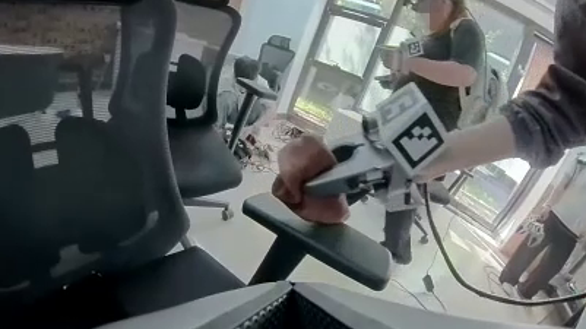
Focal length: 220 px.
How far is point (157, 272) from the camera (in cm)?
38.8
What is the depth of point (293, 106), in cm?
330.2
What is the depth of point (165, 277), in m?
0.383
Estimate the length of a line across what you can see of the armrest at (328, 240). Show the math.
Actual size ≈ 24.0 cm
Edges: (248, 199), (389, 272)
Size in the image = sqrt((389 - 248)^2 + (272 - 199)^2) = 159 px
